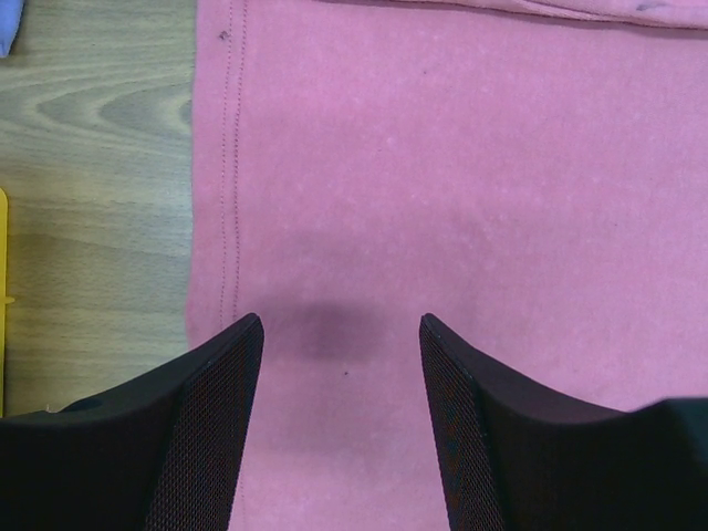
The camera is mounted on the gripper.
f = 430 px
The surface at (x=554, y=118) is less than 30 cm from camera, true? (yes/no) yes
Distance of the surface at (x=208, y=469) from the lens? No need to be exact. 0.09 m
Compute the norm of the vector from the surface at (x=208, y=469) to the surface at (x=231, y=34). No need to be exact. 0.17 m
